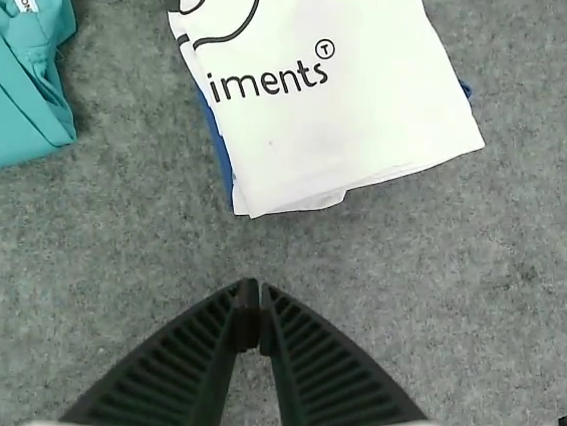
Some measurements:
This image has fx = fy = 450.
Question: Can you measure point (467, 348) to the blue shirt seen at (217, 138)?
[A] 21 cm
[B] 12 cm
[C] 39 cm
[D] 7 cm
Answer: A

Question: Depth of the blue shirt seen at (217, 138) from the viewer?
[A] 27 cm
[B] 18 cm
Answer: A

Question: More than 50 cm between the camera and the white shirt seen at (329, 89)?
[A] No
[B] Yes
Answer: A

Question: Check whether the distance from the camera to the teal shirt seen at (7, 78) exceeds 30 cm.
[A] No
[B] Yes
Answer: A

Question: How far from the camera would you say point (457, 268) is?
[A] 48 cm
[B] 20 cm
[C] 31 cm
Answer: C

